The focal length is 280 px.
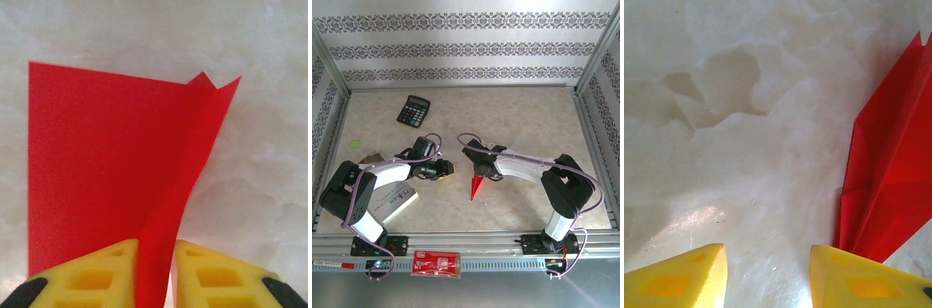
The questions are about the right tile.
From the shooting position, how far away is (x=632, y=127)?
0.086 metres

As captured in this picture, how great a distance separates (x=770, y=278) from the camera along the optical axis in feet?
0.487

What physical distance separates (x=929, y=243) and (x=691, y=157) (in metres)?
0.333

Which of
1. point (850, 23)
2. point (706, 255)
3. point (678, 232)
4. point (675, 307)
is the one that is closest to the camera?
point (675, 307)

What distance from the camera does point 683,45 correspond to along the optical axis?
0.092 meters

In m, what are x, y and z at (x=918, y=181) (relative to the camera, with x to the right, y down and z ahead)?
(0.091, 0.018, 0.185)

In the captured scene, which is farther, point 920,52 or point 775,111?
point 920,52

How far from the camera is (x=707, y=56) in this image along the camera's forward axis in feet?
0.323

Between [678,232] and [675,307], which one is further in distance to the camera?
[678,232]

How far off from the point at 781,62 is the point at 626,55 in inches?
2.46

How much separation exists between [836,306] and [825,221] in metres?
0.111

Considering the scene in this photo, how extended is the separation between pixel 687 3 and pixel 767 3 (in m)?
0.035

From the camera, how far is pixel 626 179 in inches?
3.47

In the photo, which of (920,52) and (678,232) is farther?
(920,52)

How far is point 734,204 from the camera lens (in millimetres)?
121

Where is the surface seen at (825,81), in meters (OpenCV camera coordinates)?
(0.024, -0.037, 0.145)

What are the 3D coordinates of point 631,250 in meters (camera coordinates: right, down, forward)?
(-0.050, 0.033, 0.094)

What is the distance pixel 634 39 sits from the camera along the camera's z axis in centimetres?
8.1

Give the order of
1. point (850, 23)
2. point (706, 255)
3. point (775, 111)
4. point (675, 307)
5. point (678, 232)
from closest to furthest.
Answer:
point (675, 307) → point (706, 255) → point (678, 232) → point (775, 111) → point (850, 23)

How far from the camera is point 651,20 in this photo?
0.084 meters

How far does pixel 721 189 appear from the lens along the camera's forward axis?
115 mm

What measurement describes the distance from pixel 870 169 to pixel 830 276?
13.0 cm

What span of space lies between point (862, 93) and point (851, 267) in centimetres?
12.1
